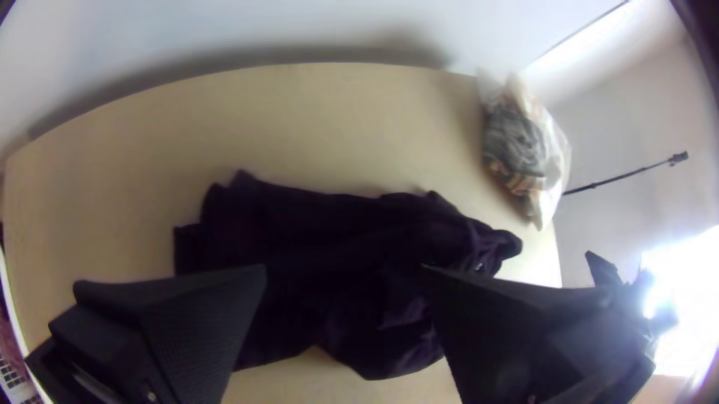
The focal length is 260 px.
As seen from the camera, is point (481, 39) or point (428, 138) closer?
point (428, 138)

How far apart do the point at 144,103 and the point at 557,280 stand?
99.6 centimetres

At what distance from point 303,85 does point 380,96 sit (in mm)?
132

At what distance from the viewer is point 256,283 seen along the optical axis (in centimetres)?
9.6

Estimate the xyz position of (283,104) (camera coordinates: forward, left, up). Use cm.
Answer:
(34.5, 8.3, 14.8)

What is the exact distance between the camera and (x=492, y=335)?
2.25 inches

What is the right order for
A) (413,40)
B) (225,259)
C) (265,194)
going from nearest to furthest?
(225,259), (265,194), (413,40)

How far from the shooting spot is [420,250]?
0.279 m

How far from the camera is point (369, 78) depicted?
0.407 meters

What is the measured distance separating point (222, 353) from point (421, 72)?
21.41 inches

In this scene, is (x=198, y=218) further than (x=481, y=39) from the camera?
No

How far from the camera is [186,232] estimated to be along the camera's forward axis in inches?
9.97

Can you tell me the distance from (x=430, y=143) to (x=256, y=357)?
1.371ft

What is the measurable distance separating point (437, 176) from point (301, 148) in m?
0.227

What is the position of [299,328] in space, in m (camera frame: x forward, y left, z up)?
(0.269, 0.048, -0.139)

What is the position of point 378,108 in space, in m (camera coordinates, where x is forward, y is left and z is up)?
(0.399, -0.061, 0.162)

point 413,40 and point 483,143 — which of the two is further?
point 413,40

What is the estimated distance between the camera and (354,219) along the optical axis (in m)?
0.302

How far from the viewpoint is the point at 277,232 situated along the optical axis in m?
0.276

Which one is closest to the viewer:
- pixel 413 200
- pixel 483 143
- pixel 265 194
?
pixel 265 194

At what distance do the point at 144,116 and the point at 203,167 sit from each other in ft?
0.439

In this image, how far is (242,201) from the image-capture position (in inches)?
10.72

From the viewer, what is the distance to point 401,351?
255 millimetres
